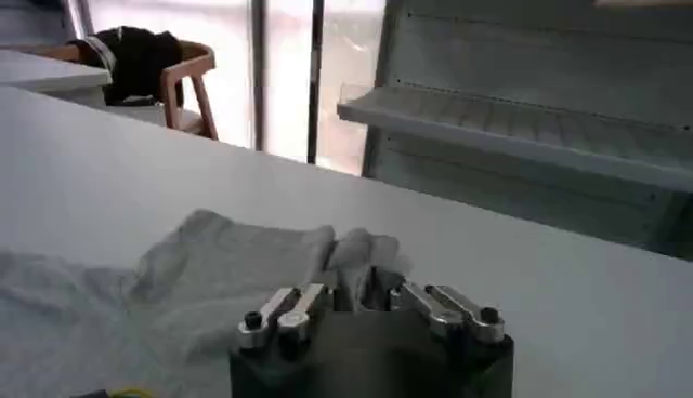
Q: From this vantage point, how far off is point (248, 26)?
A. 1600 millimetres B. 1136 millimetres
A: A
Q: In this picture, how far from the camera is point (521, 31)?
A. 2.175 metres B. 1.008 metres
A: B
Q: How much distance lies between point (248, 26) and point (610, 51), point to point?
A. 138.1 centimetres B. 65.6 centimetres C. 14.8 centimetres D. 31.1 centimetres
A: A
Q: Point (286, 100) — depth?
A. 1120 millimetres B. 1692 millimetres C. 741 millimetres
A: B
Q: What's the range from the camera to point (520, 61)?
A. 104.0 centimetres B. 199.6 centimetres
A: A
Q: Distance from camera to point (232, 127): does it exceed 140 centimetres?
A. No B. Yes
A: B
